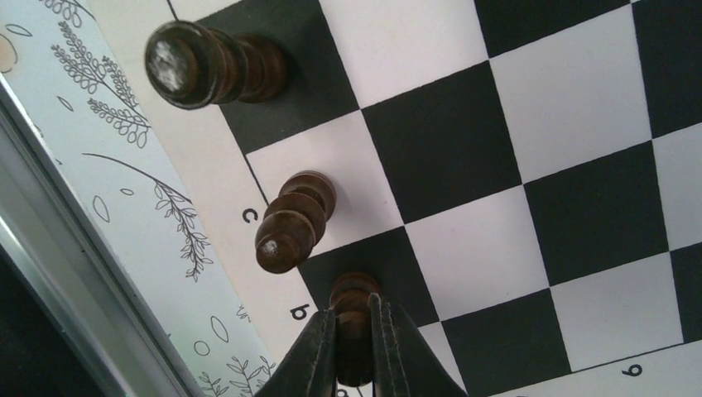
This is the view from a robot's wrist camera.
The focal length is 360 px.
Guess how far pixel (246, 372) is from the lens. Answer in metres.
0.130 metres
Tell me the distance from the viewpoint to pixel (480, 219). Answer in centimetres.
10.8 centimetres
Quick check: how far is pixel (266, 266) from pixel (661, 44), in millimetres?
114 millimetres
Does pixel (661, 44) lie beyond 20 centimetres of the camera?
No
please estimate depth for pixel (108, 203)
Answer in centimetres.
11.2 centimetres
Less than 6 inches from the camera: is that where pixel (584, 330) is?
Yes
